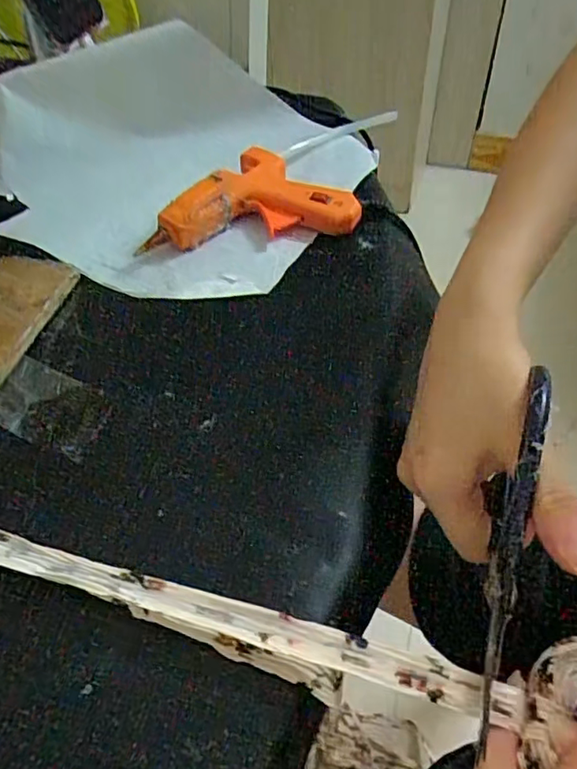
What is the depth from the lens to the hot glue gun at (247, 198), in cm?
43.0
